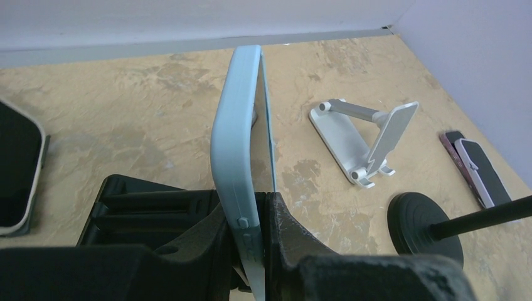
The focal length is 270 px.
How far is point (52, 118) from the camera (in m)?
0.21
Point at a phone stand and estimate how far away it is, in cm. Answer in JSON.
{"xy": [361, 141], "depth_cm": 36.3}
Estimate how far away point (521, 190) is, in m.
0.55
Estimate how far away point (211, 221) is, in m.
0.10
